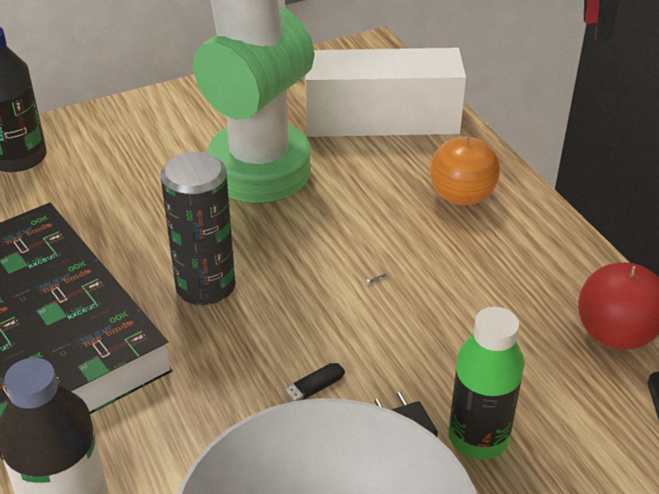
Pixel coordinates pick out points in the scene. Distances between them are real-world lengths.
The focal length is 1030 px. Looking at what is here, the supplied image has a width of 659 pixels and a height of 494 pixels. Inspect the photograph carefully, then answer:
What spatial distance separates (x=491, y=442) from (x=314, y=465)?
135 mm

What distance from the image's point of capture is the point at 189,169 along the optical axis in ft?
2.714

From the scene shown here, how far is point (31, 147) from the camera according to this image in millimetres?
1034

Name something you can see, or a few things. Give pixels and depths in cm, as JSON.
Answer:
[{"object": "bottle", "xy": [487, 385], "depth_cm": 72.4}, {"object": "block", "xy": [385, 92], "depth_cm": 105.4}, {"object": "plug", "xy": [315, 382], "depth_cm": 82.5}]

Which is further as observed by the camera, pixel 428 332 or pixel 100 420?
pixel 428 332

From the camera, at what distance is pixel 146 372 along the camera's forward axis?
2.717 feet

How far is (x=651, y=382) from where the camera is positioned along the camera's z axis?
0.827 m

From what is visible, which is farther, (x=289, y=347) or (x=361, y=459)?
(x=289, y=347)

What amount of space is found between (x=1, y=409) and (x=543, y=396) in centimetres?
42.0

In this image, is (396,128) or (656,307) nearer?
(656,307)

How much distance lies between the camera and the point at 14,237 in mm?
913

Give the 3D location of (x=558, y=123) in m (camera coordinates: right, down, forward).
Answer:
(0.551, -0.299, 2.485)

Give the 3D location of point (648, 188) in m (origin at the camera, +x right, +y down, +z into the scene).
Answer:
(0.437, -0.081, 1.410)

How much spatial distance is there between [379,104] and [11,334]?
1.458 ft

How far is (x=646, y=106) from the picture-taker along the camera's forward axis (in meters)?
1.364

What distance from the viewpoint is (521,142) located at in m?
2.427

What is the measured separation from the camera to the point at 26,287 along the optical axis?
2.841 ft

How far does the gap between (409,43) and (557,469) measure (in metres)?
2.107
